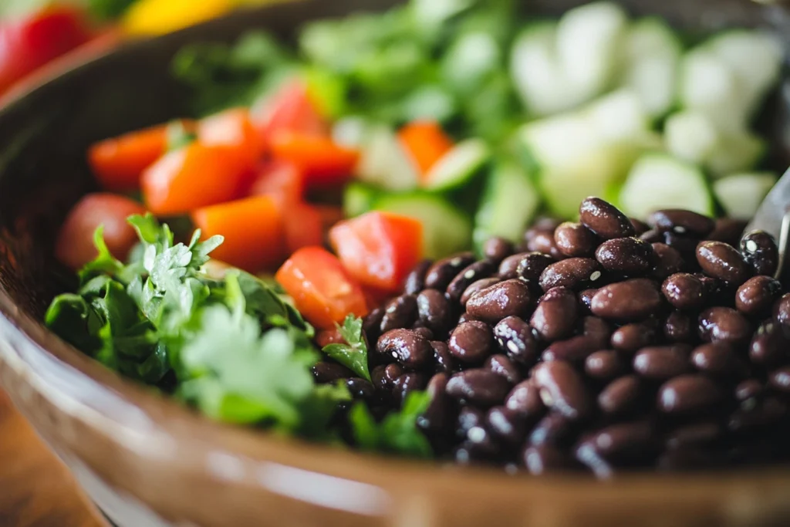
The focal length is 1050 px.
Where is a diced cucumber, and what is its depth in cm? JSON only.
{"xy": [652, 64], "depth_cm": 27.7}
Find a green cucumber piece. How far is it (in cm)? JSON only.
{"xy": [433, 221], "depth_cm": 24.3}
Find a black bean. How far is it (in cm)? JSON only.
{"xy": [626, 300], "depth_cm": 17.7}
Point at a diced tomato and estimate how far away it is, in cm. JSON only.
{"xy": [194, 178], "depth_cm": 23.7}
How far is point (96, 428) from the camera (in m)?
0.158
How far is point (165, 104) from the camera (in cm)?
29.1
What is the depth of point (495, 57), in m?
0.289
